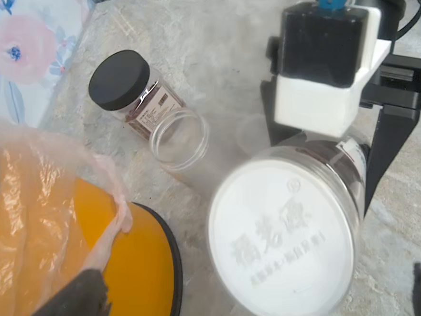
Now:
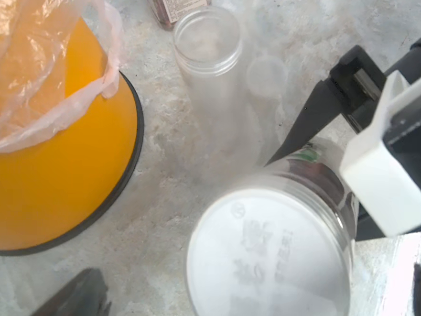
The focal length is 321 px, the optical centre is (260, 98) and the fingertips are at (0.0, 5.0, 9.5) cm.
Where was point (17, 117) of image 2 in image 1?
[56, 288]
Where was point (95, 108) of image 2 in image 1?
[119, 246]
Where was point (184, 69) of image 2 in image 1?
[173, 172]
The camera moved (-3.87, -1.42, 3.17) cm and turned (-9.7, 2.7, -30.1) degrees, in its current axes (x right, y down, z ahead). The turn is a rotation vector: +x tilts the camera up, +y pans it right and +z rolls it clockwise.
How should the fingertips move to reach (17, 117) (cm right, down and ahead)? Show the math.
Same point in image 1: (56, 288)
Lens distortion: small, but non-square pixels can throw off triangulation
Depth by eye: about 19.6 cm
Right of the camera: about -14.9 cm
Down from the camera: about 1.0 cm
Offset = (right, down, depth) - fingertips = (-14.9, 1.0, 19.6) - (0.0, 5.0, 9.5) = (-14.9, -4.0, 10.1) cm
Between the fingers? no
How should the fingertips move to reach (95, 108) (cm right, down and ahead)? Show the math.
Same point in image 1: (119, 246)
Lens distortion: small, but non-square pixels can throw off triangulation
Depth by eye: about 27.6 cm
Right of the camera = (x - centre x) * depth / focal length = (95 - 260) * 27.6 / 321 = -14.2 cm
Down from the camera = (y - centre y) * depth / focal length = (108 - 98) * 27.6 / 321 = 0.9 cm
Offset = (right, down, depth) - fingertips = (-14.2, 0.9, 27.6) - (0.0, 5.0, 9.5) = (-14.2, -4.1, 18.1) cm
Between the fingers? no
